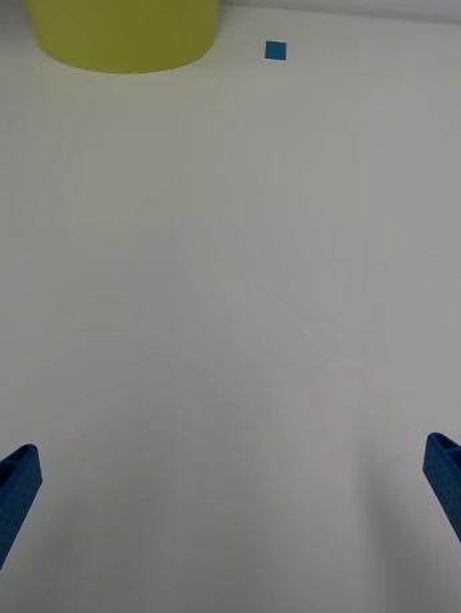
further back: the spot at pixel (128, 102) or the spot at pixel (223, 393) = The spot at pixel (128, 102)
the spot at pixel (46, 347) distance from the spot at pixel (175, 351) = 5.9cm
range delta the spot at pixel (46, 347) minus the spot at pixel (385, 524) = 4.4cm
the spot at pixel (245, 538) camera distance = 18.6cm
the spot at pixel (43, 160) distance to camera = 33.6cm
